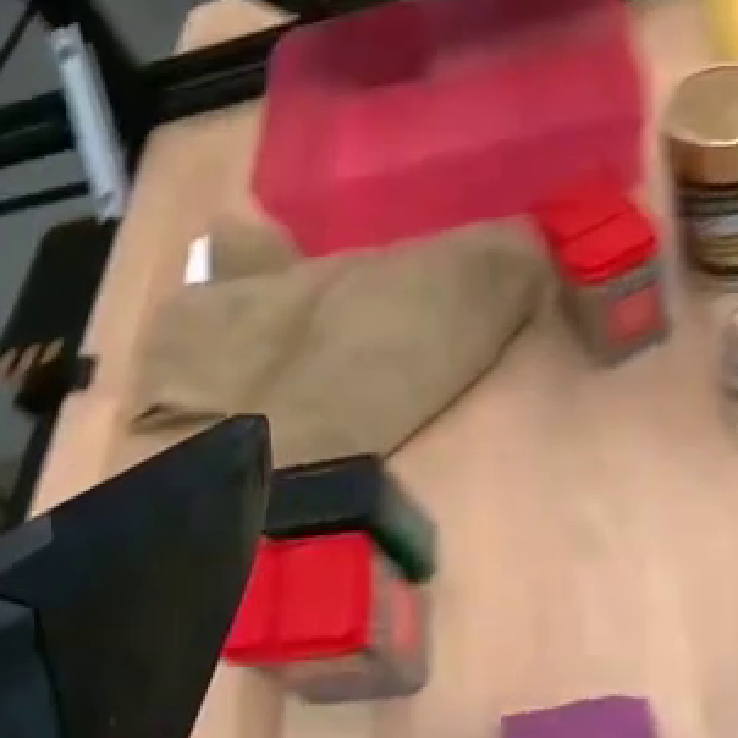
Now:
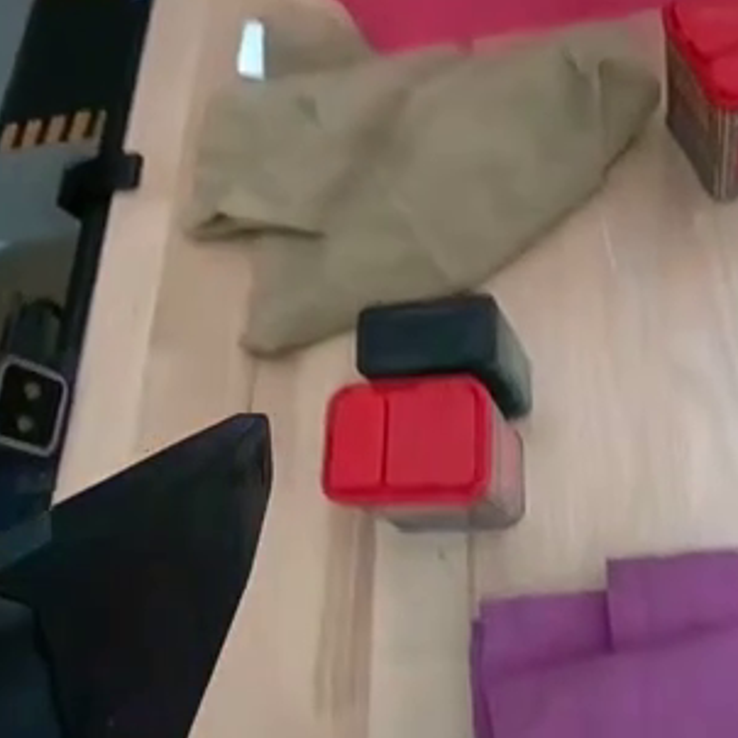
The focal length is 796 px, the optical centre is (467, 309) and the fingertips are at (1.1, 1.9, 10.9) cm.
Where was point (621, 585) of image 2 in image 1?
out of view
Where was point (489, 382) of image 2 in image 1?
[381, 538]
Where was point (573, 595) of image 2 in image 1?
out of view
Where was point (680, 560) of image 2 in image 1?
[572, 709]
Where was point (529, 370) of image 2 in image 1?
[432, 534]
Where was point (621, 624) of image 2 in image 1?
out of view
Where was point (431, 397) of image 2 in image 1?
[320, 551]
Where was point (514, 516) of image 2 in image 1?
[415, 680]
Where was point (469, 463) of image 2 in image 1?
[351, 612]
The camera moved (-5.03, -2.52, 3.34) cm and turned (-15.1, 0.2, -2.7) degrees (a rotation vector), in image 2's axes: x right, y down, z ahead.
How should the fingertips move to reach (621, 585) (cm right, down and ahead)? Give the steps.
In image 1: out of view, so can't triangulate
Estimated depth ≈ 31.6 cm
Right of the camera = (x − centre x) × depth / focal length = (621 − 467) × 31.6 / 796 = 6.1 cm
Down from the camera = (y − centre y) × depth / focal length = (585 − 309) × 31.6 / 796 = 11.0 cm
From the fingertips = (right, down, depth) − fingertips = (6.1, 11.0, 31.6) − (1.1, 1.9, 10.9) = (5.0, 9.1, 20.7) cm
Between the fingers? no
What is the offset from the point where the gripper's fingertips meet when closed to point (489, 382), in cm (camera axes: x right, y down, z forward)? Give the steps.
In image 1: (381, 538)
Lens distortion: small
With the camera's turn undone = (381, 538) rotated by (15.1, -0.2, 2.7) degrees = (376, 318)
Disparity in x = 376 − 489 = -113 px
Pixels from centre = 376 − 467 = -91 px
Depth = (focal length × move right − pixels from centre × move ahead) / disparity = (796 × (-5.03) − (-91) × 3.34) / (-113) = (-4003.88 − (-303.94)) / (-113) = -3699.94 / (-113) = 32.7 cm
Right of the camera = (x − centre x) × depth / focal length = (489 − 467) × 32.7 / 796 = 0.9 cm
Down from the camera = (y − centre y) × depth / focal length = (382 − 309) × 32.7 / 796 = 3.0 cm
From the fingertips = (right, down, depth) − fingertips = (0.9, 3.0, 32.7) − (1.1, 1.9, 10.9) = (-0.2, 1.1, 21.8) cm
Between the fingers? no
